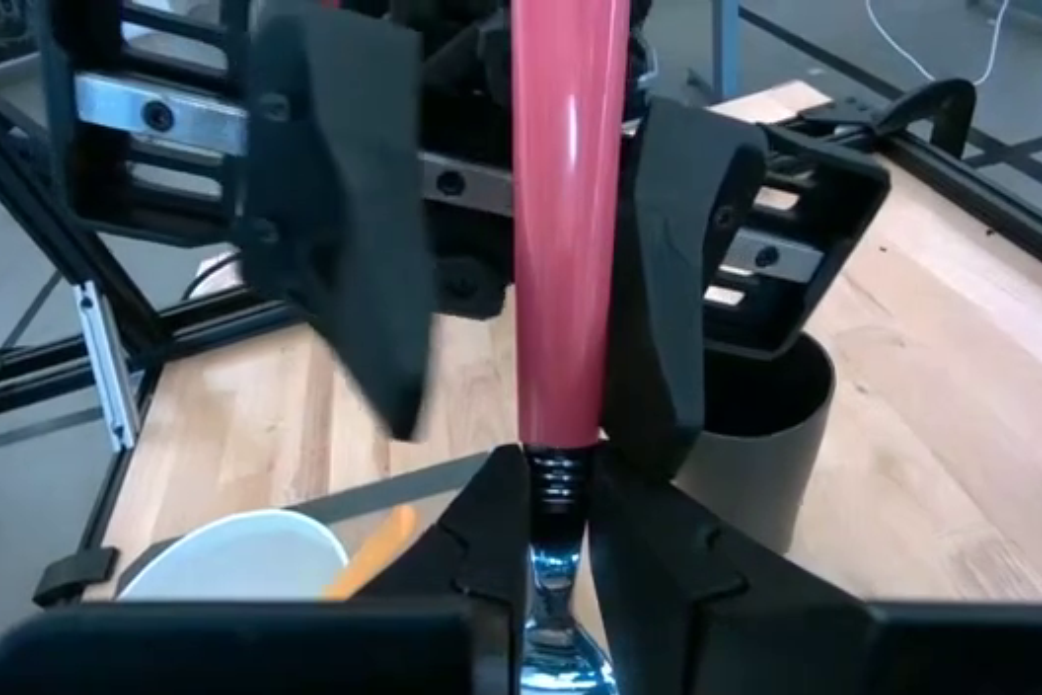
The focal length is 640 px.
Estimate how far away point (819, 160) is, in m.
0.143
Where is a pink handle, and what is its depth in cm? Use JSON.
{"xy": [569, 32], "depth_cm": 8.7}
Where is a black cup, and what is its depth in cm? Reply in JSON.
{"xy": [744, 474], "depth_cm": 27.6}
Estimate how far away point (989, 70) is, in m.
2.258
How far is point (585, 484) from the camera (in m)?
0.099
